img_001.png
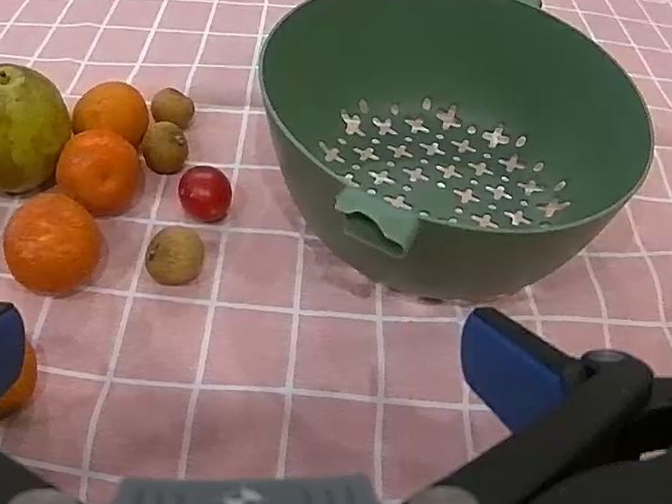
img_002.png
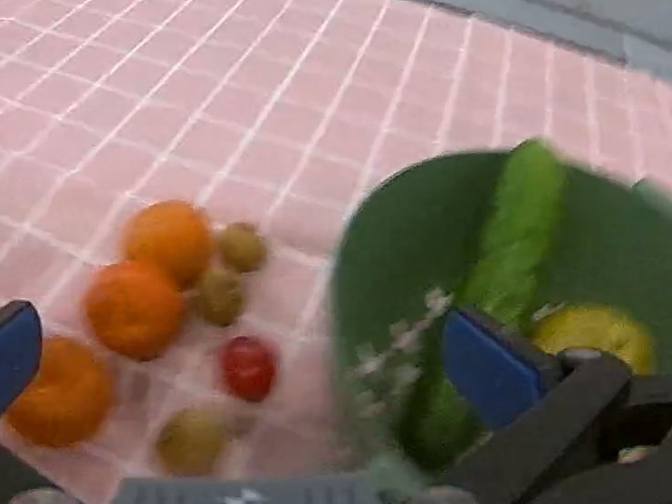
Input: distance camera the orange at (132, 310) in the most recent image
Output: 11.0in or so.
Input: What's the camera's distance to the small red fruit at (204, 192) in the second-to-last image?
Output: That's 13.4in.
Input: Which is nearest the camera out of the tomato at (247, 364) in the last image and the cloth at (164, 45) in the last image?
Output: It looks like the tomato is nearer.
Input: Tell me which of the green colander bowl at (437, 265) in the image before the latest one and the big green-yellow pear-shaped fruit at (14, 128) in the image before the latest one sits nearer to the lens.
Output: Closer: the green colander bowl
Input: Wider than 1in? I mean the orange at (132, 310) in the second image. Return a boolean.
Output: True
